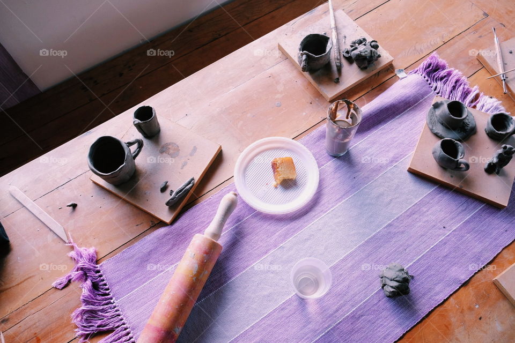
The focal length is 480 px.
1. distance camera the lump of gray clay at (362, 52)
That's 94.7 centimetres.
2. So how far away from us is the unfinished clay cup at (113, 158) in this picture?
Its depth is about 87.6 centimetres.
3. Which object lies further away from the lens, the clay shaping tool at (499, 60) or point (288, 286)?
The clay shaping tool at (499, 60) is the more distant one.
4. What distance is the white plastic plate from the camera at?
89.8 centimetres, roughly.
